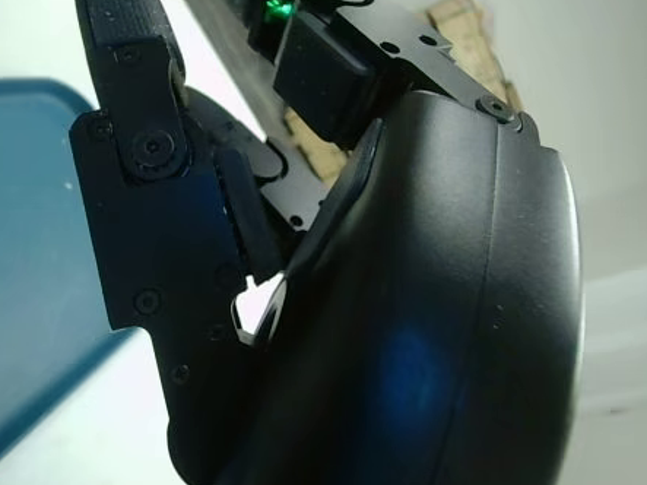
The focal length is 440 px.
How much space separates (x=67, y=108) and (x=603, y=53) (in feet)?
11.410

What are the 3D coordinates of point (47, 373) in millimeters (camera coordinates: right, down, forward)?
(-144, 69, 222)

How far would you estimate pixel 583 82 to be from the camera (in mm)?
3053

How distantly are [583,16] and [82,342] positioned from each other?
3474 mm

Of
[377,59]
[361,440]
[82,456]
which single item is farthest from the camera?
[82,456]

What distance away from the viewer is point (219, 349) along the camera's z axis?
0.071 m

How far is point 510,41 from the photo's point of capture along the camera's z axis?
3050 millimetres

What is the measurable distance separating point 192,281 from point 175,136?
0.025 m

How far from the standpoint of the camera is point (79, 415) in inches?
9.14

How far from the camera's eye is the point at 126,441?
0.836 ft

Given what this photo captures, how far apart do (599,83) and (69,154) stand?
139.00 inches

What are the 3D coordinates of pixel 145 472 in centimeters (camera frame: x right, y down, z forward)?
(-10.5, 13.4, 26.2)

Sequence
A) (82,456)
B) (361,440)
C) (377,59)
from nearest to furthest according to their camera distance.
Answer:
(361,440)
(377,59)
(82,456)

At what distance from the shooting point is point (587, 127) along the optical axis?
3.206 m

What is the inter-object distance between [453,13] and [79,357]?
3342 mm

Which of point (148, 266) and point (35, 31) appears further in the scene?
point (35, 31)

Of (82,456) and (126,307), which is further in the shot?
(82,456)

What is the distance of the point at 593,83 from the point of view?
303.5cm

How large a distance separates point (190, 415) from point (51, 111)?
0.282 meters

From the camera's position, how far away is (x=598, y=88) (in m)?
3.043

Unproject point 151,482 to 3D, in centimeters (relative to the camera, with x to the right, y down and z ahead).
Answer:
(-10.2, 14.1, 26.3)

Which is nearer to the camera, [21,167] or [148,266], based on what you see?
[148,266]

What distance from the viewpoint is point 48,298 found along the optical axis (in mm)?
233
